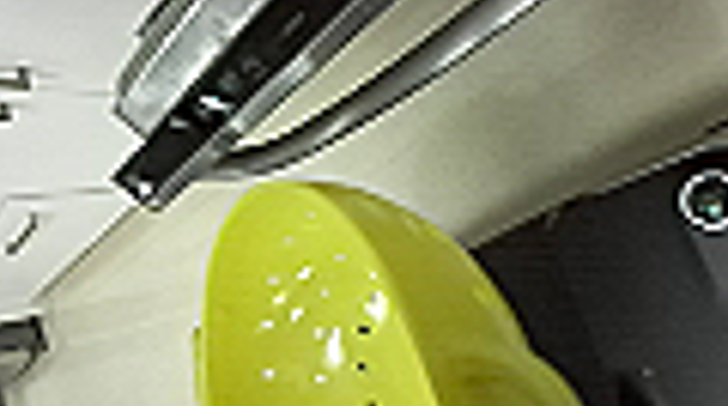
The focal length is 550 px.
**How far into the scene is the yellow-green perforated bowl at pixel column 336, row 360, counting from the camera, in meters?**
0.21 m

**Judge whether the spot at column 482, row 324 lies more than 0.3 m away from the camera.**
no

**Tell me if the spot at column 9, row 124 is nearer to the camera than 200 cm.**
yes

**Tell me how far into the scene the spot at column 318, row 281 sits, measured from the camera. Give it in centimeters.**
21 cm

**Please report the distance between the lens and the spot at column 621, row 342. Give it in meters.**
0.55 m

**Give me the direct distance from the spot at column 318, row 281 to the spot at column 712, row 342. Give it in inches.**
18 in

